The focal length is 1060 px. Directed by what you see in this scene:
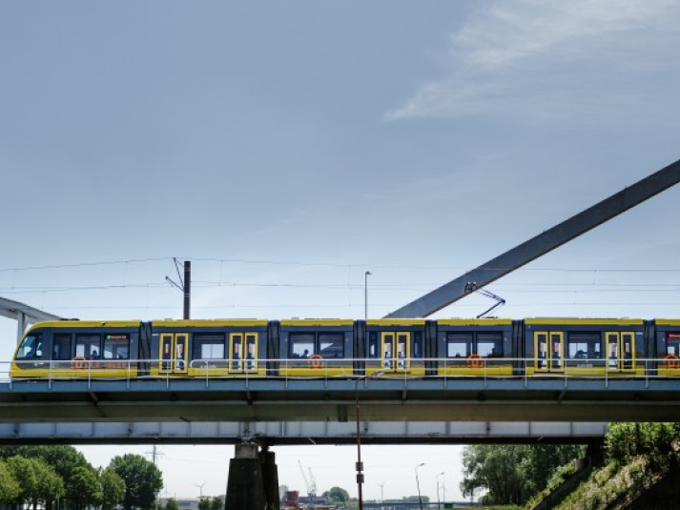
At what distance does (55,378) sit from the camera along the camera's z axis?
5146 cm

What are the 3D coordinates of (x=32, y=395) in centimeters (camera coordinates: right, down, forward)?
(-1410, 644, 4919)

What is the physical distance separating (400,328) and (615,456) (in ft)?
55.9

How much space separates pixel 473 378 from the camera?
4844 centimetres

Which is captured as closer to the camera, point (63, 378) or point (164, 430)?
point (63, 378)

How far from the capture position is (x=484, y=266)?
2882 inches

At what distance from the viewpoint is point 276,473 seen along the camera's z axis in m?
67.6

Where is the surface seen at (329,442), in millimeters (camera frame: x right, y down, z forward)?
(-689, 12413, 70170)

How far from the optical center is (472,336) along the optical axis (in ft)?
171

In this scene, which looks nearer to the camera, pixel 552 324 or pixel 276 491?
pixel 552 324

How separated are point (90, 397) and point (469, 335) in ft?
60.1

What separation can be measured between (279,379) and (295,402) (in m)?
1.39

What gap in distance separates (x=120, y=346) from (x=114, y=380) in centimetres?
536

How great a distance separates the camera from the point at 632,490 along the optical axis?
2144 inches

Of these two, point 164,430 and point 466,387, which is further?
point 164,430

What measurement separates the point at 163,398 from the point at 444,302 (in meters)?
27.0

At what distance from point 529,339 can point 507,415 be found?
152 inches

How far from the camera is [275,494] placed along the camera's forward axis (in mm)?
66761

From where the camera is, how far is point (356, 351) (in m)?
52.0

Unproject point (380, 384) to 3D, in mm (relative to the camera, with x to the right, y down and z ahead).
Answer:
(1775, 5744, 46969)

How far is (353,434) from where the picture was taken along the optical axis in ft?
218
